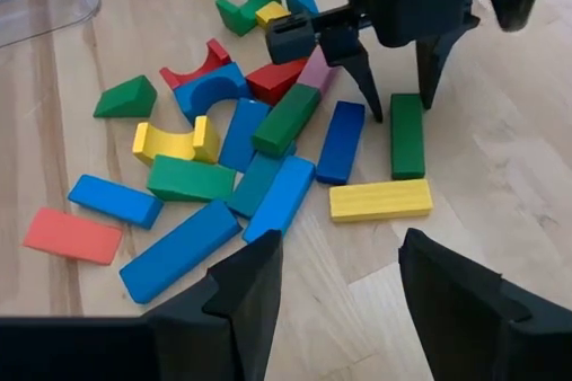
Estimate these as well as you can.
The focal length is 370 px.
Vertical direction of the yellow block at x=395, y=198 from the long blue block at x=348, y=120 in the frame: down
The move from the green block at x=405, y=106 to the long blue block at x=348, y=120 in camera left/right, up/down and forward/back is 4.6cm to the left, 1.0cm down and 0.4cm forward.
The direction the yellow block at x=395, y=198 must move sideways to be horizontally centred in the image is left.
